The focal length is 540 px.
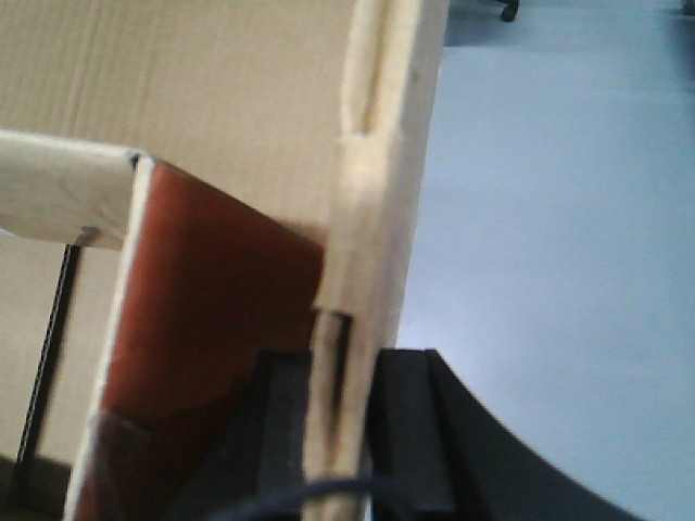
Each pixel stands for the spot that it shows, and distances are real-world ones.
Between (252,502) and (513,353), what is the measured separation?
104.9 centimetres

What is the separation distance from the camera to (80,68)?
11.48 inches

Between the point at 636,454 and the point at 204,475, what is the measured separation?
115.0 centimetres

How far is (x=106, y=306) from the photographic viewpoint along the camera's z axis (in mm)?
265

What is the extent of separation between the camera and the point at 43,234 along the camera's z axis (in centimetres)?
24.7

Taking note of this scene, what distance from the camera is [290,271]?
20.4 centimetres

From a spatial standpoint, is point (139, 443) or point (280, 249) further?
point (280, 249)

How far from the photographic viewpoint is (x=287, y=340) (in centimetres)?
21.0

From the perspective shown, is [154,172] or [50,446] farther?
[50,446]

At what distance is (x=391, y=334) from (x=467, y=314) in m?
0.935

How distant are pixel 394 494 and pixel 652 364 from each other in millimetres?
1135

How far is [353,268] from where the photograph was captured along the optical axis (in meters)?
0.092

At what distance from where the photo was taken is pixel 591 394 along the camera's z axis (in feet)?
3.375

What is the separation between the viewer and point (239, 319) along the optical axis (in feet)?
0.548

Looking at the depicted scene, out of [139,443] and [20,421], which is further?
[20,421]

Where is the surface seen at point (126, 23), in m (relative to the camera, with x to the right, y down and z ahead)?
(-0.120, -0.120, 0.296)

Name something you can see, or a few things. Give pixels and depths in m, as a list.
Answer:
- box (194,86): 0.287 m

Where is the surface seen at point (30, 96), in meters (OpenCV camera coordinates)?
(-0.167, -0.078, 0.287)
